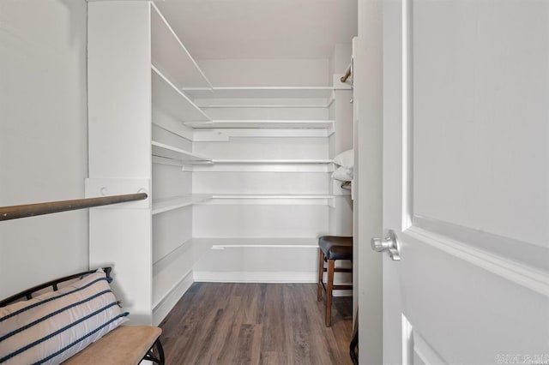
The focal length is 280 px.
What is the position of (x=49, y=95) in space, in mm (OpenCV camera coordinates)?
(-972, -376, 1197)

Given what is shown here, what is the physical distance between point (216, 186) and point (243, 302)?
1.24 m

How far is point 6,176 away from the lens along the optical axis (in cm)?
101

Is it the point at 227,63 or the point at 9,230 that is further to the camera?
the point at 227,63

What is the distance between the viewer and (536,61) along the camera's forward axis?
339 millimetres

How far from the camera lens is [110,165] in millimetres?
1396

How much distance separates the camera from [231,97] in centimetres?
298

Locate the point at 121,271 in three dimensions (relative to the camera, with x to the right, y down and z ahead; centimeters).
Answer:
(-77, 45, 140)

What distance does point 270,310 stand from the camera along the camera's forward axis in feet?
7.72

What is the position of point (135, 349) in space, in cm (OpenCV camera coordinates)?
(-54, 64, 107)

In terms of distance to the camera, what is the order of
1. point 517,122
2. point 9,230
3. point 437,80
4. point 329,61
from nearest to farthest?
point 517,122, point 437,80, point 9,230, point 329,61

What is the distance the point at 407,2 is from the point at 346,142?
2042mm

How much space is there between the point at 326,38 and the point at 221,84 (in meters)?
1.18

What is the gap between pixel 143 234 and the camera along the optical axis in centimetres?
139

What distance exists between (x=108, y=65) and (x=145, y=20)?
288mm

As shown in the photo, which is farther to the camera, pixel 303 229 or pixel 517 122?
pixel 303 229

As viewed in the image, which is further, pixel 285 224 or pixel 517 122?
pixel 285 224

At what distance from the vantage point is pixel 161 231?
88.7 inches

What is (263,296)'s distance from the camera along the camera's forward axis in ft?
8.71

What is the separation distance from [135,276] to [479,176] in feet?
4.86

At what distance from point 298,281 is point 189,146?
6.15 feet

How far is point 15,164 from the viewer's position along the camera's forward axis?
3.44ft

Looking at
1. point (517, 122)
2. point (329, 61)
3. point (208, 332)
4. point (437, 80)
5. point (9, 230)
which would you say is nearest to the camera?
point (517, 122)
